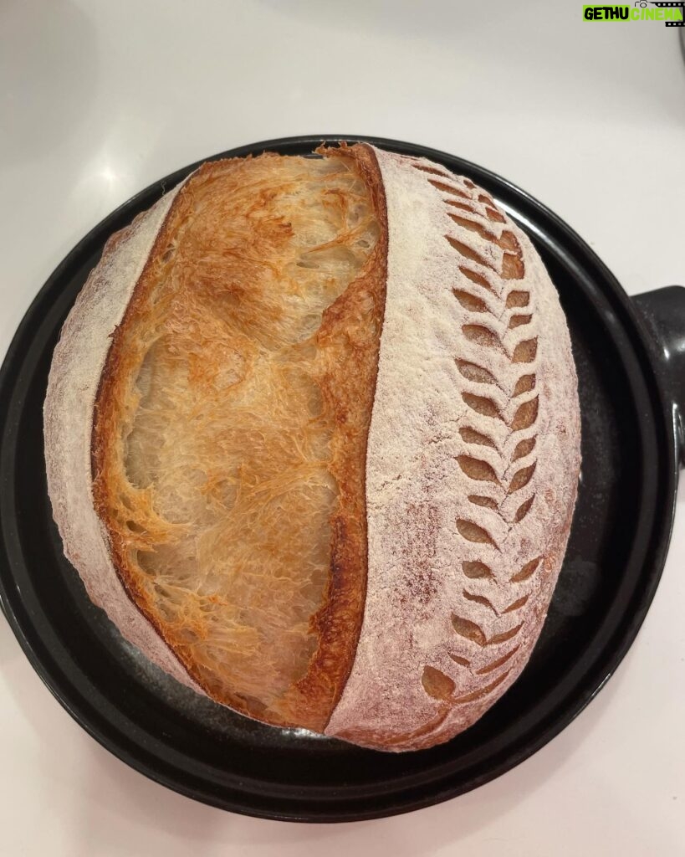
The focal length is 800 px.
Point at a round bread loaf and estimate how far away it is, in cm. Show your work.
Pixel: (319, 443)
Endpoints: (263, 156), (383, 748)
Size in pixels = √((383 - 263)² + (748 - 156)²) = 604 px
Actual size ≈ 23.5 cm
Depth = focal length · actual size / size in pixels = 800 · 23.5 / 604 = 31.1 cm
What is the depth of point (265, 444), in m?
0.300
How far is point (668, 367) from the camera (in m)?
0.401
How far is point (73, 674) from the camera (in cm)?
38.0
